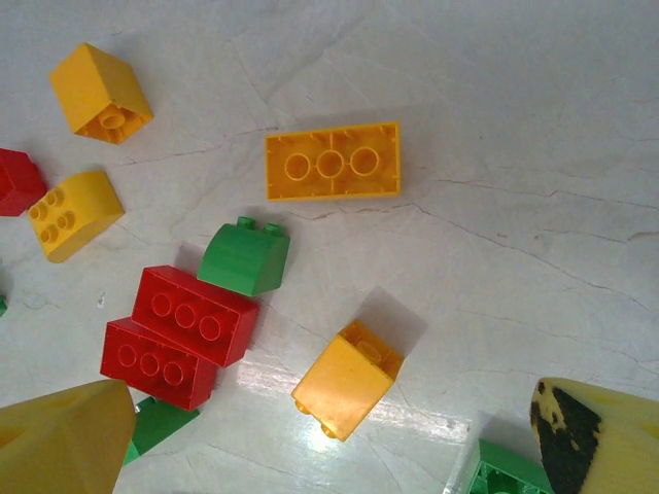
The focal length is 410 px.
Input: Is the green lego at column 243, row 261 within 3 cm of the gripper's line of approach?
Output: Nope.
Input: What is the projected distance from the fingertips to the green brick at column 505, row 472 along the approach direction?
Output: 3.9 cm.
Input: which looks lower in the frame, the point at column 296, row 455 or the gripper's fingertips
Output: The point at column 296, row 455.
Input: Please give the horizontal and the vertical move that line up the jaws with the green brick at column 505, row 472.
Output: 7.2 cm right; 8.3 cm down.
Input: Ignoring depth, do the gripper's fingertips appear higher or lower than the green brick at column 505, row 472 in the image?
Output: Higher.
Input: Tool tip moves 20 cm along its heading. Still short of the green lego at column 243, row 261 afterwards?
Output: Nope.
